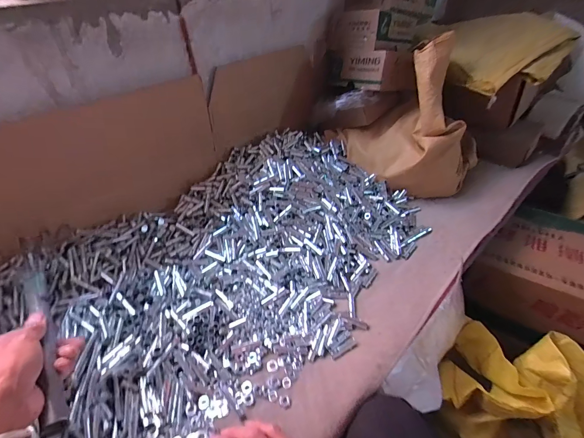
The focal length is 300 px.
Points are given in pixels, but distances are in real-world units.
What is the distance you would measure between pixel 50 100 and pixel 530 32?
896 mm

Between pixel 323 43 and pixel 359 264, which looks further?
pixel 323 43

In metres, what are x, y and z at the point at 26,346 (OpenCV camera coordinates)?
(-0.246, 0.118, 0.279)

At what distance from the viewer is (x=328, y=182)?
0.656 metres

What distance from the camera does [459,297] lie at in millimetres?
553

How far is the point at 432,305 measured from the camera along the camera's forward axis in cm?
49.5

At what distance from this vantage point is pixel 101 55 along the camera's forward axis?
0.457 m

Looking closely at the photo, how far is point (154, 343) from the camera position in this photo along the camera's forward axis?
409 millimetres

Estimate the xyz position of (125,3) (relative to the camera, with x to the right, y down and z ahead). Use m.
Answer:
(-0.248, -0.321, 0.447)

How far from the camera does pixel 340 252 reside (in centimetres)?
55.3

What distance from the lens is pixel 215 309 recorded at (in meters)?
0.453

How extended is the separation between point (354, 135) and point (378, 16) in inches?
9.46

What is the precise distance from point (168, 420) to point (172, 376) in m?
0.049

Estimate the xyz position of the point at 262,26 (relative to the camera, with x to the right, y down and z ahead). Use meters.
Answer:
(-0.060, -0.393, 0.614)

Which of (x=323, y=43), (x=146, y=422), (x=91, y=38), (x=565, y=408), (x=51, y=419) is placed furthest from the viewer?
(x=323, y=43)

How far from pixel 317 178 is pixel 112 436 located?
1.702 ft

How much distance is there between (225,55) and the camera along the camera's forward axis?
0.580 metres

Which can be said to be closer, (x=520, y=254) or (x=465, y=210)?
(x=465, y=210)

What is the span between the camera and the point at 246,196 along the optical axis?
23.58 inches

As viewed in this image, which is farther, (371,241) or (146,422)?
(371,241)

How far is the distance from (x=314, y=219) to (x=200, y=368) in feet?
1.042

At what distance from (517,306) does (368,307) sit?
47.1 centimetres

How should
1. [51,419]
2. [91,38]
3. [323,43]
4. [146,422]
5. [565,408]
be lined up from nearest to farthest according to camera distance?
[51,419]
[146,422]
[91,38]
[565,408]
[323,43]
